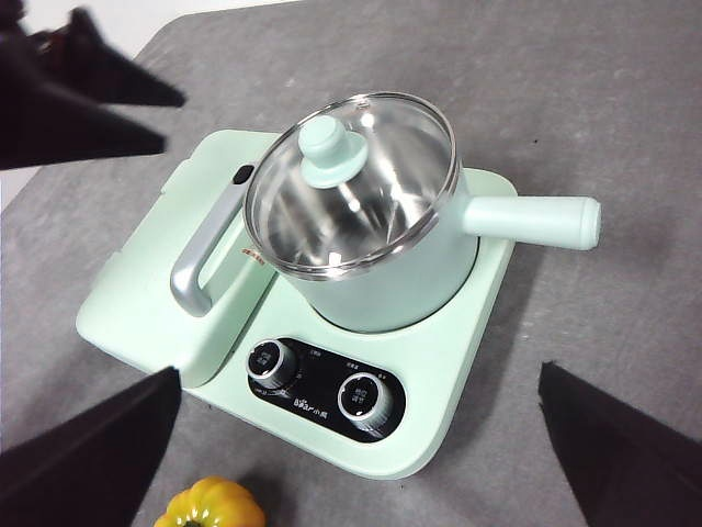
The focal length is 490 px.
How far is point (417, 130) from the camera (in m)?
0.351
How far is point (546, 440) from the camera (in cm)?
34.3
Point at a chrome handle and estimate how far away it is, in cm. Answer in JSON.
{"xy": [187, 290], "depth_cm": 38.5}
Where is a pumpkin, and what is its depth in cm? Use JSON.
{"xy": [215, 502], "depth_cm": 35.4}
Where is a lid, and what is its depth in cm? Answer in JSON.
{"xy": [349, 187], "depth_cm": 32.8}
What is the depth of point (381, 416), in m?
0.327
